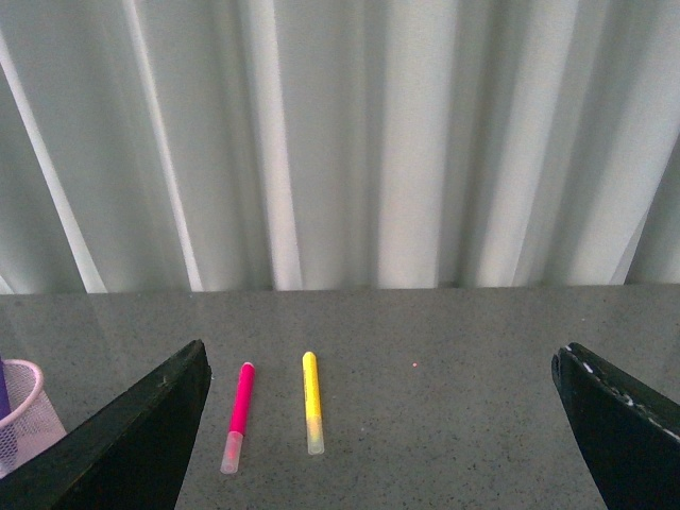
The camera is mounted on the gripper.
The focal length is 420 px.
Question: Estimate the real-world distance between the spot at pixel column 396, row 427 and the spot at pixel column 591, row 109.
Answer: 485 millimetres.

Question: Estimate the true distance between the spot at pixel column 78, row 289 and the spot at pixel column 451, row 27.
Answer: 677 millimetres.

Question: Camera-wise, the spot at pixel column 451, row 27 or the spot at pixel column 424, row 138, which is closer?
Answer: The spot at pixel column 451, row 27.

Question: Could you estimate how far the spot at pixel column 591, row 109 is from the camera?
Answer: 563 millimetres.

Question: How far from the camera would you say the spot at pixel column 88, row 372 is?
Answer: 506 millimetres.

Question: From where this photo was taken, how far away is the spot at pixel column 201, row 217?
Answer: 596 millimetres.

Question: From the viewpoint of this shot, is the spot at pixel column 396, row 427 under 1000 millimetres away? (yes/no)
Answer: Yes.

